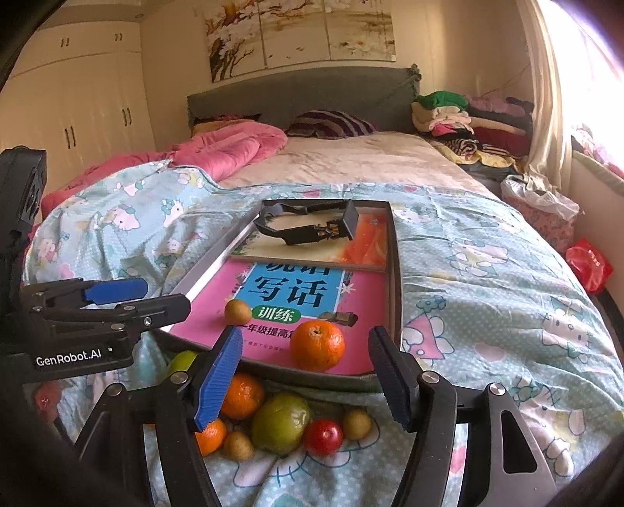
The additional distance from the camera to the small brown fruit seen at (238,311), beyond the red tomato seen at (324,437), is 8.9 centimetres.
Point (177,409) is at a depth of 5.6 centimetres.
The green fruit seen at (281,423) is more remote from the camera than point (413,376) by 6.2 centimetres.
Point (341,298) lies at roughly 24.5 centimetres from the camera.
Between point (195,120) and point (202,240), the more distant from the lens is point (195,120).
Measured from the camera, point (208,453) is 12.6 centimetres away.
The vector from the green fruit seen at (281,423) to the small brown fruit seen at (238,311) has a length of 11.3 centimetres.
